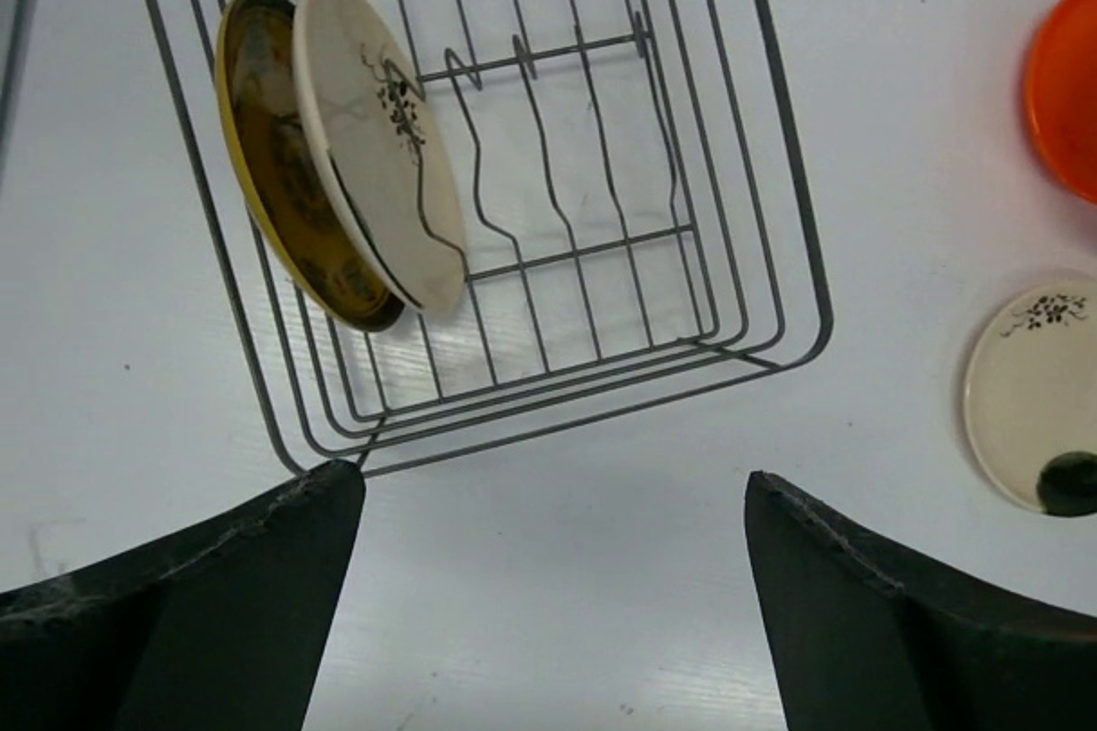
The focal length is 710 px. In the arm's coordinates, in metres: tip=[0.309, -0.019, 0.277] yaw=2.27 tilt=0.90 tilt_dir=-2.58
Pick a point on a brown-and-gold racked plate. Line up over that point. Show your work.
Brown-and-gold racked plate: at (273, 145)
Where the gripper would land: (495, 435)
Offset right in the image ≈ -0.095 m
Offset up in the image ≈ 0.122 m
Image right, in the arm's axes = (cos(yaw), sin(yaw)) = (cos(2.27), sin(2.27)) = (-0.644, 0.765)
Image up, in the arm's axes = (-sin(yaw), cos(yaw)) = (-0.765, -0.644)
Move = offset right · image right + offset up · image up = -0.095 · (-0.644, 0.765) + 0.122 · (-0.765, -0.644) = (-0.032, -0.151) m
Target = tip + move = (0.309, -0.019) + (-0.032, -0.151) = (0.277, -0.170) m
Distance to move = √((-0.032)² + (-0.151)²) = 0.154 m
Lined up before moving (within 0.02 m)? 0.154 ≥ 0.02, so no
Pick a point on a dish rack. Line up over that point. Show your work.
Dish rack: at (543, 235)
Where the gripper would land: (495, 435)
Offset right in the image ≈ 0.028 m
Offset up in the image ≈ 0.115 m
Image right, in the arm's axes = (cos(yaw), sin(yaw)) = (cos(2.27), sin(2.27)) = (-0.644, 0.765)
Image up, in the arm's axes = (-sin(yaw), cos(yaw)) = (-0.765, -0.644)
Move = offset right · image right + offset up · image up = 0.028 · (-0.644, 0.765) + 0.115 · (-0.765, -0.644) = (-0.106, -0.053) m
Target = tip + move = (0.309, -0.019) + (-0.106, -0.053) = (0.203, -0.072) m
Distance to move = √((-0.106)² + (-0.053)²) = 0.119 m
Lined up before moving (within 0.02 m)? 0.119 ≥ 0.02, so no
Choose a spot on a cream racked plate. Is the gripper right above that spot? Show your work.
Cream racked plate: at (383, 136)
Where the gripper would land: (495, 435)
Offset right in the image ≈ -0.054 m
Offset up in the image ≈ 0.137 m
Image right, in the arm's axes = (cos(yaw), sin(yaw)) = (cos(2.27), sin(2.27)) = (-0.644, 0.765)
Image up, in the arm's axes = (-sin(yaw), cos(yaw)) = (-0.765, -0.644)
Move = offset right · image right + offset up · image up = -0.054 · (-0.644, 0.765) + 0.137 · (-0.765, -0.644) = (-0.070, -0.130) m
Target = tip + move = (0.309, -0.019) + (-0.070, -0.130) = (0.239, -0.149) m
Distance to move = √((-0.070)² + (-0.130)²) = 0.148 m
Lined up (within 0.02 m)? 0.148 ≥ 0.02, so no
